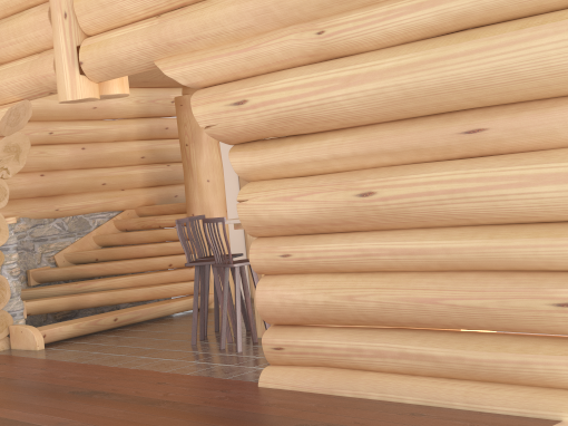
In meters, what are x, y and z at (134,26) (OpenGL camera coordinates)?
(-1.35, 1.69, -8.82)

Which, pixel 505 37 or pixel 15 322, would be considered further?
pixel 15 322

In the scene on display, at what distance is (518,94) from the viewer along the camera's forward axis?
6.26m

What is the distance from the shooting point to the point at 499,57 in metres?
6.19

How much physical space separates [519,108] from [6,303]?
22.8 feet

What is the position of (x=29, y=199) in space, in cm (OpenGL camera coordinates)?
(-341, 18, -1305)

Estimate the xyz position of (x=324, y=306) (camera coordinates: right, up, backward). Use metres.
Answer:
(0.30, -0.69, -7.41)

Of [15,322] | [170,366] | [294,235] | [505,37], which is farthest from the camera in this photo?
[15,322]

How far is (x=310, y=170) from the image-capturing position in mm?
7595

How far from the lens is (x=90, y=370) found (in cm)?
934

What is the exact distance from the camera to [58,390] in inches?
334

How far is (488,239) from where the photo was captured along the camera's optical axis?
6.46 meters

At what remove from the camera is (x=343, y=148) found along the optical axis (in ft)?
24.0

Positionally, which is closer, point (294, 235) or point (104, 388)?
point (294, 235)

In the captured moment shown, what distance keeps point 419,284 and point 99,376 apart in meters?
3.53

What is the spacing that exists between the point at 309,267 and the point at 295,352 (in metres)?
0.70

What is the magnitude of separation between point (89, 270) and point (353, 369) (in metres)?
6.43

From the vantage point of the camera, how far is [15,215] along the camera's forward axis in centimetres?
1279

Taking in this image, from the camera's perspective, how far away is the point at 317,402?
7181 millimetres

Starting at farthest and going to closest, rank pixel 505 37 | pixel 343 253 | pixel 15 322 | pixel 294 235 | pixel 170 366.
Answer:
pixel 15 322 → pixel 170 366 → pixel 294 235 → pixel 343 253 → pixel 505 37

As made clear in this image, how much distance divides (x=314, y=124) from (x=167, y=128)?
7.52m

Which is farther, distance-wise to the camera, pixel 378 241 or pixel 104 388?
pixel 104 388

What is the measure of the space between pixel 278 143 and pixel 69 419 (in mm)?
2656
